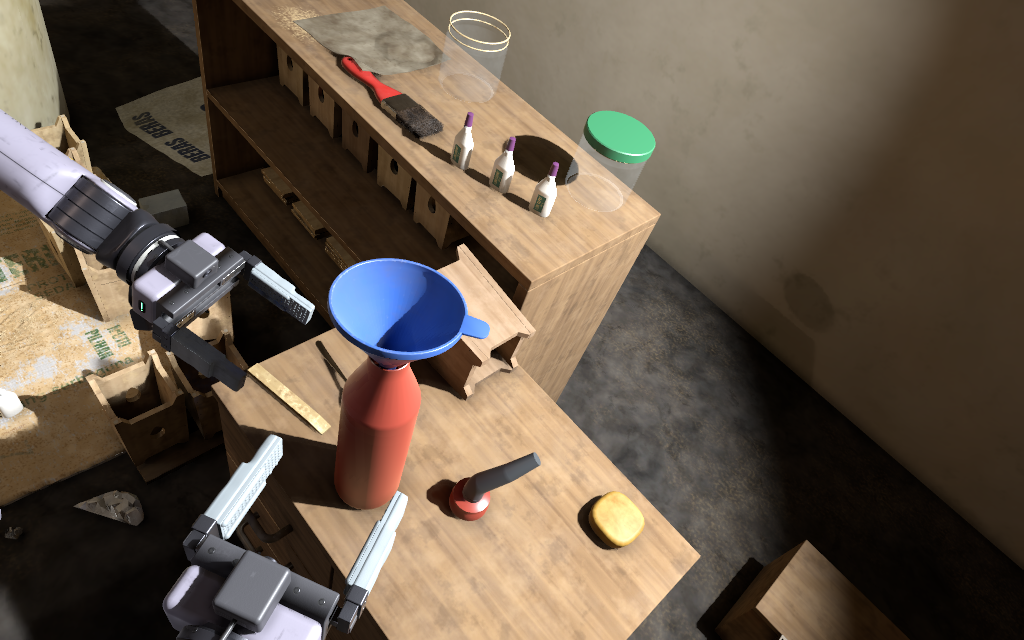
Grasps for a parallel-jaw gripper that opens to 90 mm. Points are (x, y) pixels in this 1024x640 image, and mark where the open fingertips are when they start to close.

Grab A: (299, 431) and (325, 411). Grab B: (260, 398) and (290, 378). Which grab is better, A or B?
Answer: B

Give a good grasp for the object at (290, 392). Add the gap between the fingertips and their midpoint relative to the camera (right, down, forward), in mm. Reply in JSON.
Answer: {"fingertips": [[276, 408], [302, 388]], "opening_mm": 41, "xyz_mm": [-279, 99, 808]}

